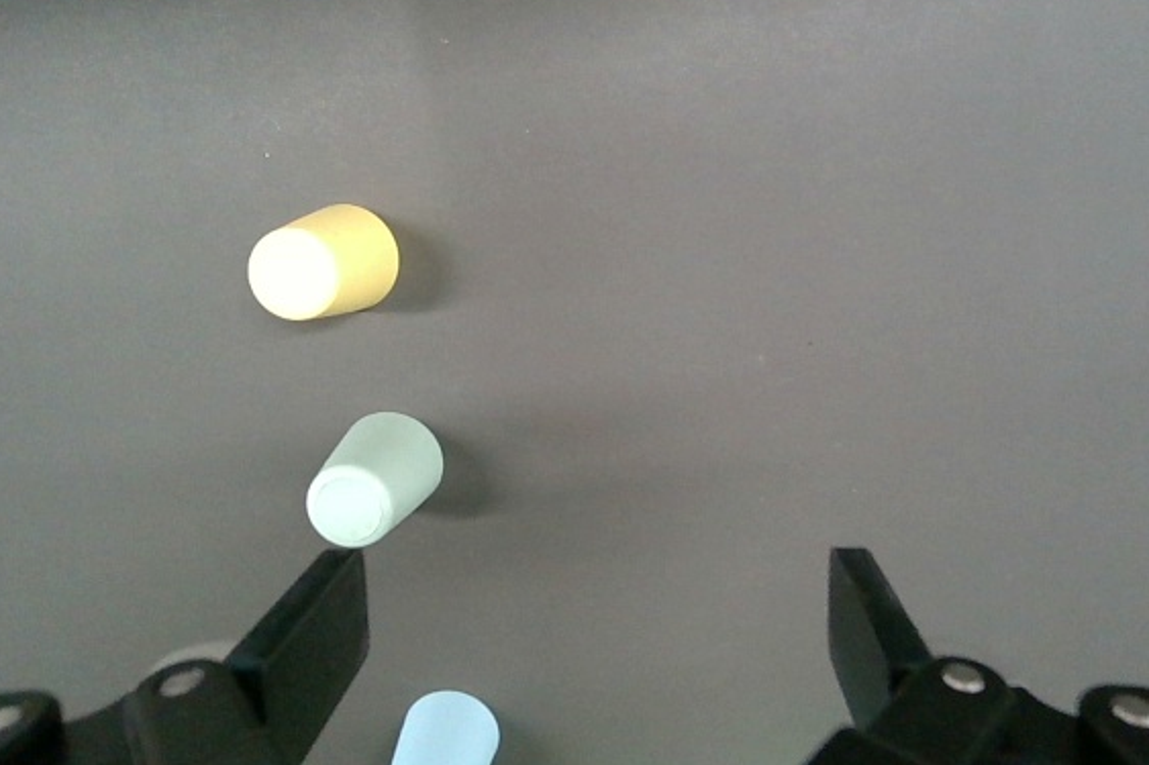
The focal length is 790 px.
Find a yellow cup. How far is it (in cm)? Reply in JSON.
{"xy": [327, 264], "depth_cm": 47.8}
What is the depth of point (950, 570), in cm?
59.3
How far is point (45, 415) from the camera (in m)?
0.58
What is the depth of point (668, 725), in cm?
62.1
